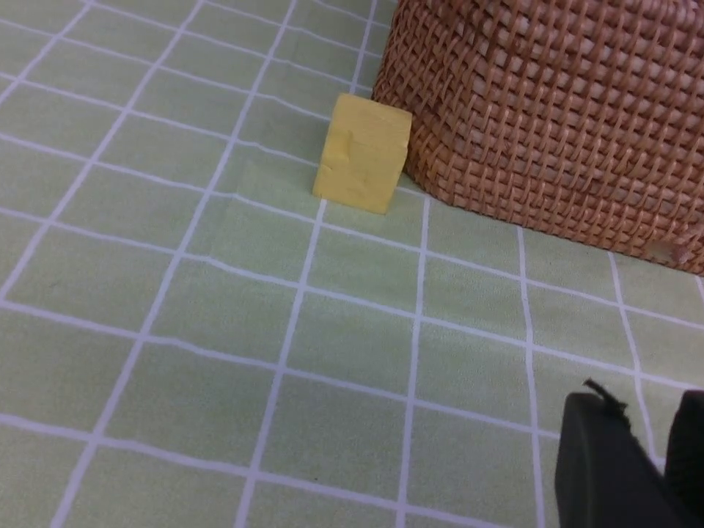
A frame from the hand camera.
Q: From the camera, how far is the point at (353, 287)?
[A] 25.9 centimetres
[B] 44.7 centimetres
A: A
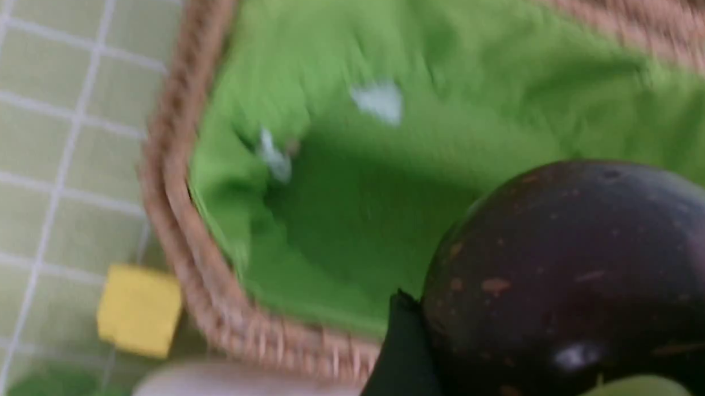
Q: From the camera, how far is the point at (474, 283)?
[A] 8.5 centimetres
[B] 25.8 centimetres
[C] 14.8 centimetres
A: A
